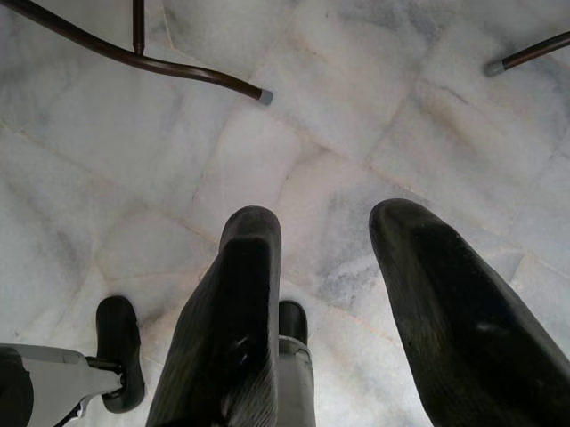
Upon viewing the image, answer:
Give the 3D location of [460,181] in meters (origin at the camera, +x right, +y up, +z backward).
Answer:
(0.320, 0.054, -0.657)

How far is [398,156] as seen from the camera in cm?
66.5

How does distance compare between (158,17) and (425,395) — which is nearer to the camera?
(425,395)

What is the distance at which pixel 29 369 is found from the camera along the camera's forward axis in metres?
0.341

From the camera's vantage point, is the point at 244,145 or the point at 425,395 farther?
the point at 244,145

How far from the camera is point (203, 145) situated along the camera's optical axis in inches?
26.98

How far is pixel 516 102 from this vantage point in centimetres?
67.6

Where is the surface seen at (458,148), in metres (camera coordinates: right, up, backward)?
(0.322, 0.117, -0.666)

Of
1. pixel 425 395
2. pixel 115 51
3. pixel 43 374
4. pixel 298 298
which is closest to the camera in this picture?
pixel 425 395

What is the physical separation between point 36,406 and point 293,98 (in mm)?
591

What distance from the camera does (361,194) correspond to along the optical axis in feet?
2.156

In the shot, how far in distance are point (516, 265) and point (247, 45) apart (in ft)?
2.140

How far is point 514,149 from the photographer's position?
0.665 metres

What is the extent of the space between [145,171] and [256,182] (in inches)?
8.53

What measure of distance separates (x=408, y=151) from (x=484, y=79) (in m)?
0.209

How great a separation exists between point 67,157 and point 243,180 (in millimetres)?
355

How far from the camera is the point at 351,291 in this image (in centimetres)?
63.4

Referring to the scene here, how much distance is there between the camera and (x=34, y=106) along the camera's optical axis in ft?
2.370

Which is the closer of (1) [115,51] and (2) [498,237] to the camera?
(1) [115,51]

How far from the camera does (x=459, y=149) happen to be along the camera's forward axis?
665 mm

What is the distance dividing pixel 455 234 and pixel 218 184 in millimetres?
622

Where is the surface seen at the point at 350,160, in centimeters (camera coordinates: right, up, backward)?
(12.0, 9.4, -66.7)

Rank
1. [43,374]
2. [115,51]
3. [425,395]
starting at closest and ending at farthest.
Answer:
[425,395] → [43,374] → [115,51]
